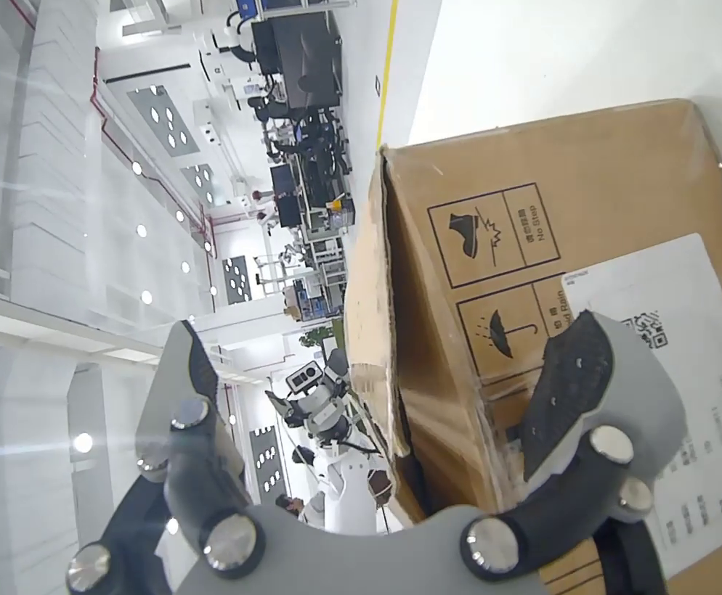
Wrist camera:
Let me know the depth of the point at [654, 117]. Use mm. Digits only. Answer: 145
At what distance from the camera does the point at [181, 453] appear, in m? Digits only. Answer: 0.075
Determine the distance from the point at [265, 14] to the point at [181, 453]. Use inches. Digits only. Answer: 146.7
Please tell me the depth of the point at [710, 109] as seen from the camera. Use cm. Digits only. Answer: 14.9
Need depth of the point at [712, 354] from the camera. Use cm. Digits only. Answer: 13.4
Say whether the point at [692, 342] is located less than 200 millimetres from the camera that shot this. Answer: yes
